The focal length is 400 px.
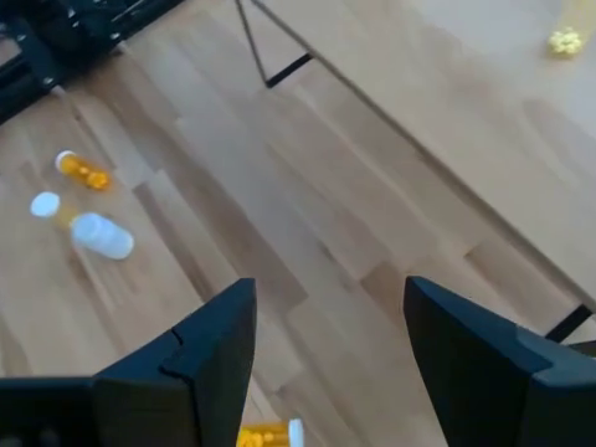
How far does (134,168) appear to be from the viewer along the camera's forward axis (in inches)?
19.03

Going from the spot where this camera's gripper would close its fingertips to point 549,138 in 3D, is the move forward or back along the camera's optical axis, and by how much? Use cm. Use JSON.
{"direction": "forward", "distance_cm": 14.6}

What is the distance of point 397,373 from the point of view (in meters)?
0.36

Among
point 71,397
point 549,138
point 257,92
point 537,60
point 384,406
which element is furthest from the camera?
point 257,92

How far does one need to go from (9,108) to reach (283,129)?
1.255 feet

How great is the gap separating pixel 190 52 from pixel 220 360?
1.797 feet

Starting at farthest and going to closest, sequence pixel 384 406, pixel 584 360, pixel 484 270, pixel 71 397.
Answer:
1. pixel 484 270
2. pixel 384 406
3. pixel 584 360
4. pixel 71 397

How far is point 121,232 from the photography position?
42.4 cm

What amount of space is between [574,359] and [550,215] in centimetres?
20.6

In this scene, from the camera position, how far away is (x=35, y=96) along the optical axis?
21.54 inches

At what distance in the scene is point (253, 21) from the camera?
543 mm

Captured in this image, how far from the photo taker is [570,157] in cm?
24.8

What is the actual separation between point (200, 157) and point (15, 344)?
282 millimetres

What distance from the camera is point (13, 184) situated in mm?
505

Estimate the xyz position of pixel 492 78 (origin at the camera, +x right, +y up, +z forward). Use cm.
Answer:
(13.5, 10.1, 27.8)

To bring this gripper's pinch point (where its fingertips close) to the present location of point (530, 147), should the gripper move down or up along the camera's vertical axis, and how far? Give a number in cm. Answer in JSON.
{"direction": "up", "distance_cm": 6.7}

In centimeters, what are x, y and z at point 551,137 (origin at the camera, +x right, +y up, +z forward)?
(16.3, 5.5, 25.5)

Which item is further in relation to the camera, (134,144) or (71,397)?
(134,144)

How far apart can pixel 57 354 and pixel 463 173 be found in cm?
42.0

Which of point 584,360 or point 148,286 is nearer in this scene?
point 584,360

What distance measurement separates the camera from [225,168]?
46.3cm

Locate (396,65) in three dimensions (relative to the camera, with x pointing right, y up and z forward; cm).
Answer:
(7.3, 11.6, 29.4)

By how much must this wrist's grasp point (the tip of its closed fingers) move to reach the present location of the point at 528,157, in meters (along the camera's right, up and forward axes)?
(0.135, 0.060, 0.143)

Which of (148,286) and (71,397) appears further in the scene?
(148,286)

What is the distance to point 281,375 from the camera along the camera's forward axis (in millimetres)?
370

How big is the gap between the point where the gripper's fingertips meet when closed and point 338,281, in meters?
0.29

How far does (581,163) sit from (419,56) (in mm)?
131
